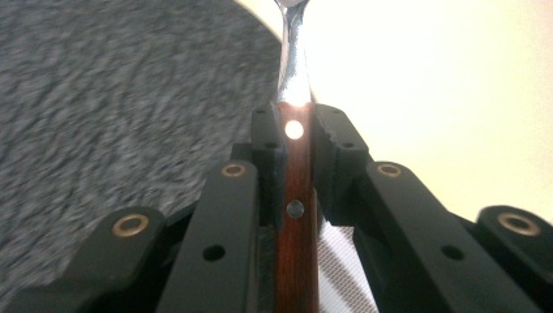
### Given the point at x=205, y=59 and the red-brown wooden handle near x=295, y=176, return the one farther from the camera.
The point at x=205, y=59.

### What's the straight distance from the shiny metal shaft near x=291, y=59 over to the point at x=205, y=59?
Approximately 2.5 inches.

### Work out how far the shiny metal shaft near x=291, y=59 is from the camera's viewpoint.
The camera is 4.2 inches from the shiny metal shaft near x=291, y=59.

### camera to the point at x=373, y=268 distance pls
It's about 2.9 inches away.

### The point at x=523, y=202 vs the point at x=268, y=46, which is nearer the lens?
The nearer one is the point at x=268, y=46.

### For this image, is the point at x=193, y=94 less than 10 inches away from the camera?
yep

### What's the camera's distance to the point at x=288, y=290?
Roughly 3.8 inches from the viewpoint.

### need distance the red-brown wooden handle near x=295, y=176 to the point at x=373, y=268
The distance is about 1.6 inches.

